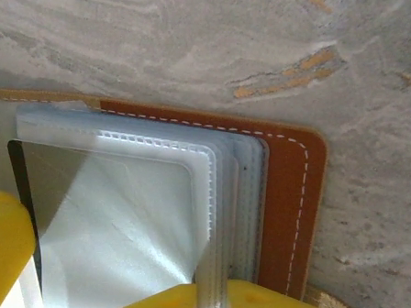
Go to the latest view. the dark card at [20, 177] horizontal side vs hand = left
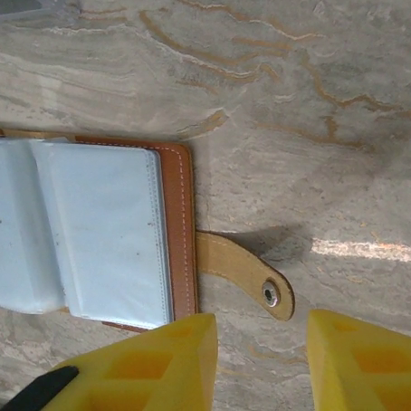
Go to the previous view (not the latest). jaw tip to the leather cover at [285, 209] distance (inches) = 1.2
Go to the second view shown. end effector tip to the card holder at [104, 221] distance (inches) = 4.0
